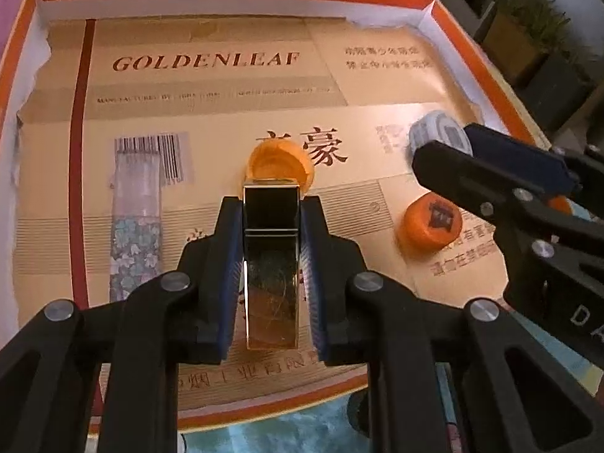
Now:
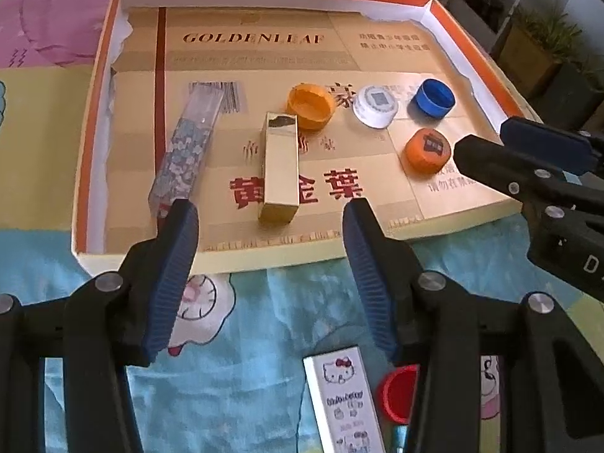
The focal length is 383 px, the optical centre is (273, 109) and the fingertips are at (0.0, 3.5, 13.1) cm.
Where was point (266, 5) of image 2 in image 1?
[225, 12]
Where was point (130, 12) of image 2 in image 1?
[50, 28]
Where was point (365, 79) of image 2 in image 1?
[352, 118]
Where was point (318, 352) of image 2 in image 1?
out of view
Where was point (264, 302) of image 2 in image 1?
[222, 451]
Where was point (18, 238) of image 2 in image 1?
out of view
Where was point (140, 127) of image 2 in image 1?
[51, 207]
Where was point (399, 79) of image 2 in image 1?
[396, 114]
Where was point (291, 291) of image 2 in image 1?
[255, 438]
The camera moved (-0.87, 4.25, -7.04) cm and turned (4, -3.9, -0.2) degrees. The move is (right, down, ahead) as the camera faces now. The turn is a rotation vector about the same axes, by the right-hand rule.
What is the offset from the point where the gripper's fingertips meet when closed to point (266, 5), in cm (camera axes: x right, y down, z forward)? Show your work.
In image 1: (225, 12)
Lens distortion: small
Corrected for the turn = (225, 12) rotated by (-4, 3.9, 0.2) degrees = (252, 40)
Parallax in y = 40 − 5 = 35 px
Pixels from centre = 40 − 109 = -69 px
Depth = (focal length × move down − pixels from centre × move ahead) / parallax = (383 × 4.25 − (-69) × (-7.04)) / 35 = (1627.75 − 485.76) / 35 = 1141.99 / 35 = 32.6 cm
Right of the camera = (x − centre x) × depth / focal length = (266 − 273) × 32.6 / 383 = -0.6 cm
Down from the camera = (y − centre y) × depth / focal length = (5 − 109) × 32.6 / 383 = -8.9 cm
Offset = (right, down, depth) − fingertips = (-0.6, -8.9, 32.6) − (0.0, 3.5, 13.1) = (-0.6, -12.4, 19.5) cm
Between the fingers? no
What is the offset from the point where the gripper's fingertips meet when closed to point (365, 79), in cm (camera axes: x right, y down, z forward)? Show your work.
In image 1: (352, 118)
Lens distortion: small
Corrected for the turn = (352, 118) rotated by (-4, 3.9, 0.2) degrees = (380, 146)
Parallax in y = 146 − 79 = 67 px
Pixels from centre = 146 − 109 = 37 px
Depth = (focal length × move down − pixels from centre × move ahead) / parallax = (383 × 4.25 − 37 × (-7.04)) / 67 = (1627.75 − (-260.48)) / 67 = 1888.23 / 67 = 28.2 cm
Right of the camera = (x − centre x) × depth / focal length = (365 − 273) × 28.2 / 383 = 6.8 cm
Down from the camera = (y − centre y) × depth / focal length = (79 − 109) × 28.2 / 383 = -2.2 cm
Offset = (right, down, depth) − fingertips = (6.8, -2.2, 28.2) − (0.0, 3.5, 13.1) = (6.8, -5.7, 15.1) cm
Between the fingers? no
